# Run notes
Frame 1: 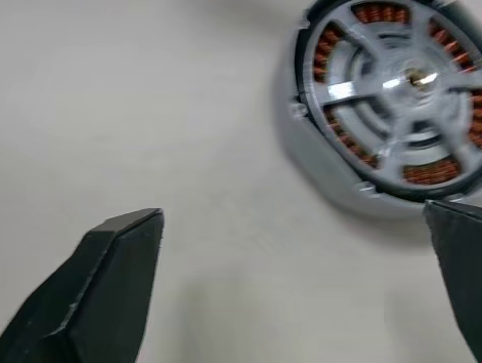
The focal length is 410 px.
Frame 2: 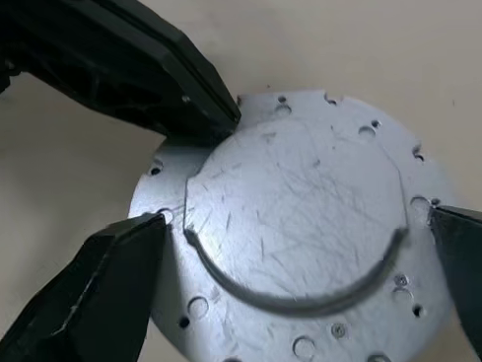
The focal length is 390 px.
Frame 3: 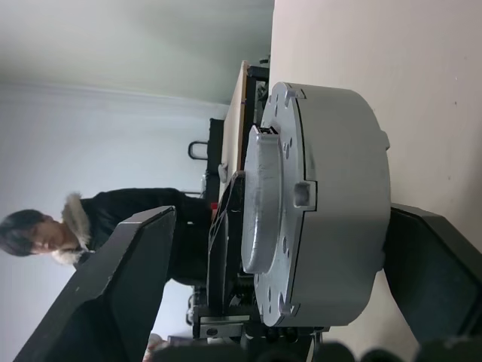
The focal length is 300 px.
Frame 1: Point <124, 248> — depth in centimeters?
7.6 cm
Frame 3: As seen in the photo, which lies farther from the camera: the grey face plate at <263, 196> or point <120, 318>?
the grey face plate at <263, 196>
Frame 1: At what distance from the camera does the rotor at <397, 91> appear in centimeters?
15.0 cm
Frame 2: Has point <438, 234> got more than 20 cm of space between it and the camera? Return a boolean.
false
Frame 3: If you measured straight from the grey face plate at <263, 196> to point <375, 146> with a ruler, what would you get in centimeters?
3.5 cm
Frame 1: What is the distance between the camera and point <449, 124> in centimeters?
15.2 cm
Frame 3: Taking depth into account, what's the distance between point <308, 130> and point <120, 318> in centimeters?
6.3 cm
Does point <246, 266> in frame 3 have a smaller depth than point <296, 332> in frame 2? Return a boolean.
false
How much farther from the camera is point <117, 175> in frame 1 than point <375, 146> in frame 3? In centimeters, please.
6.7 cm
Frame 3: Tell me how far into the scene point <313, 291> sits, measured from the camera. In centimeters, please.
8.7 cm
